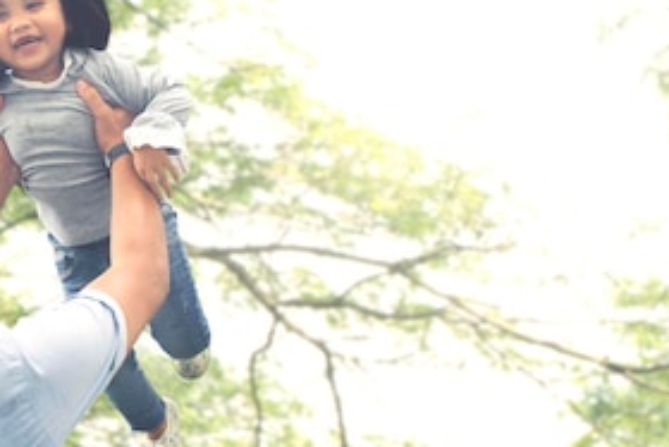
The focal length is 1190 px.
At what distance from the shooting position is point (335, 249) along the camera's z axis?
617 cm

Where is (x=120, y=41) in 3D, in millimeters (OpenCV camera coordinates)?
(-1197, -1017, 6614)

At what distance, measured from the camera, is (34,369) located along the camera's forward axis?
136 centimetres

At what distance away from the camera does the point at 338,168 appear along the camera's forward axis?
6.56 metres

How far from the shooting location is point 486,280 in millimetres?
6373

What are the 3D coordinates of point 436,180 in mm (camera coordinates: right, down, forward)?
(531, -225, 6441)

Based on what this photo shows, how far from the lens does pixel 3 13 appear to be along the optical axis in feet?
6.18

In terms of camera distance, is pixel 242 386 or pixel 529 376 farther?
pixel 242 386

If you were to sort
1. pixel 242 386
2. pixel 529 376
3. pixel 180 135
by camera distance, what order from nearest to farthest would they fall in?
1. pixel 180 135
2. pixel 529 376
3. pixel 242 386

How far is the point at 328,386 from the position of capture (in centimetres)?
581

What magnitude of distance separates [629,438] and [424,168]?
1767 millimetres

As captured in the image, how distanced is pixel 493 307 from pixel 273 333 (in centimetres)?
110

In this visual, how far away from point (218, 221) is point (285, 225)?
622 mm

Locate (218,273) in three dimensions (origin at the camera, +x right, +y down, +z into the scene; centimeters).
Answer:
(-70, 30, 711)

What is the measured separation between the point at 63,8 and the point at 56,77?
0.11 metres

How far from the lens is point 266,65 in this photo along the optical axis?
20.1 feet

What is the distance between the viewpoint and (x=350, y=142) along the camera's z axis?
651 cm

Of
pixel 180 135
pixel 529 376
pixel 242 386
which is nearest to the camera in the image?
pixel 180 135

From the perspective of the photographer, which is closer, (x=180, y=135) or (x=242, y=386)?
(x=180, y=135)

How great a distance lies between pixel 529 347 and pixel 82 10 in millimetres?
4289

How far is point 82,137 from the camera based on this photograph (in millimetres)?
1936

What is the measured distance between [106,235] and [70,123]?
25 centimetres

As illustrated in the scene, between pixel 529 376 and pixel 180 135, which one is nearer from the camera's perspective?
pixel 180 135
